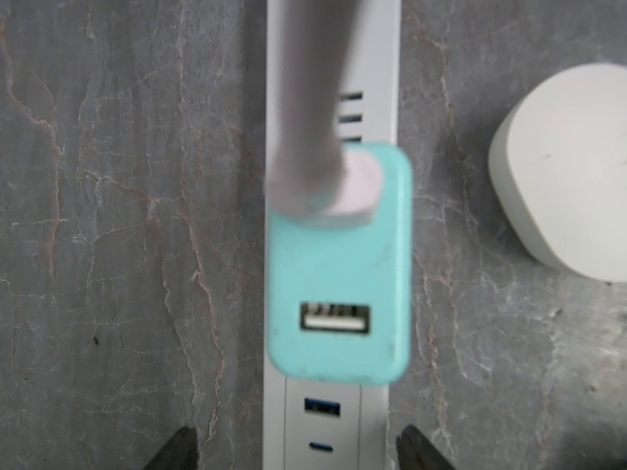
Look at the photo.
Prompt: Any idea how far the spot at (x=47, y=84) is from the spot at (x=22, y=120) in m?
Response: About 0.025 m apart.

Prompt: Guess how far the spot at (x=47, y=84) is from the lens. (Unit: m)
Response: 0.162 m.

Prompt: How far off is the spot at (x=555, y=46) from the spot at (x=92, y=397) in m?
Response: It comes to 0.255 m.

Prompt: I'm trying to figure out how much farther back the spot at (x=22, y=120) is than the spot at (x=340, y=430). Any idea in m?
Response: I'd say 0.066 m.

